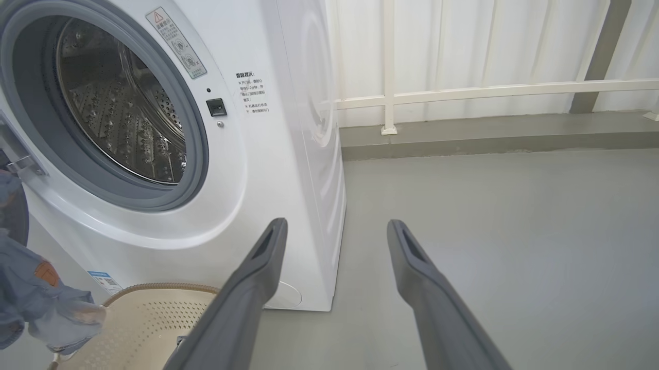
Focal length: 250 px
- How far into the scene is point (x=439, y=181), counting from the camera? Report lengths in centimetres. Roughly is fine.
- 92 centimeters
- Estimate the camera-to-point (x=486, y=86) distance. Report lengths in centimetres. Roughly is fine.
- 103 centimeters
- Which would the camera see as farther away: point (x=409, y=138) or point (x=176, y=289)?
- point (x=409, y=138)
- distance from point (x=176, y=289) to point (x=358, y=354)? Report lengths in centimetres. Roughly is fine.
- 39 centimeters
